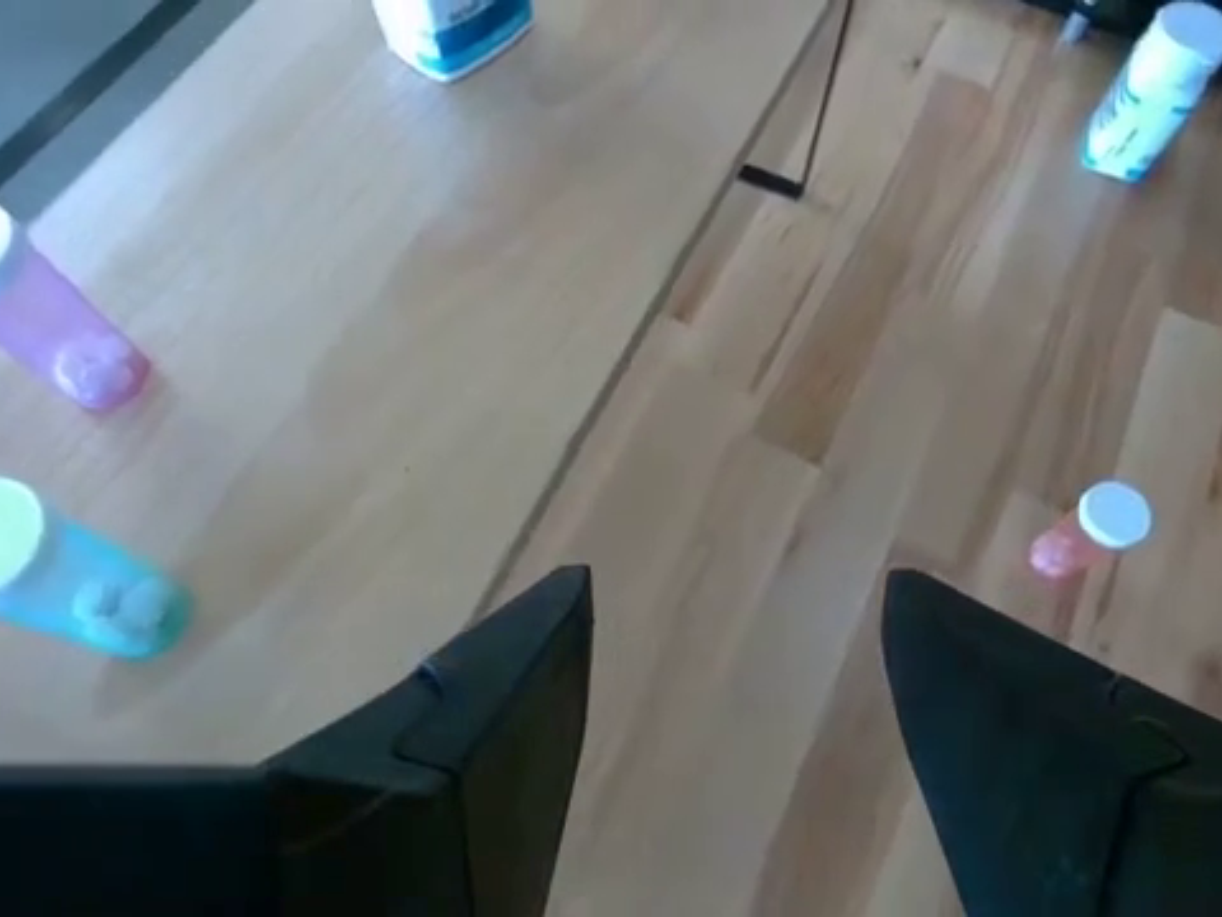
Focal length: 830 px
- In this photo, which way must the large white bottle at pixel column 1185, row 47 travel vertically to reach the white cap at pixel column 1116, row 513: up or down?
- Down
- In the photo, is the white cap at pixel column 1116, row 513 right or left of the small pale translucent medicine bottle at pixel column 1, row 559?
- Right
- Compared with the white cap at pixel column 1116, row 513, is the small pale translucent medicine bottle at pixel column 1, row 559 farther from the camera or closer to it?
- Closer
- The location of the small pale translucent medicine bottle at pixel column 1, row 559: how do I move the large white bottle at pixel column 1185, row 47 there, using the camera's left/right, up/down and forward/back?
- 38.6 cm left, 22.9 cm down and 25.2 cm back
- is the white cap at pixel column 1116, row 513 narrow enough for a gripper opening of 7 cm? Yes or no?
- Yes
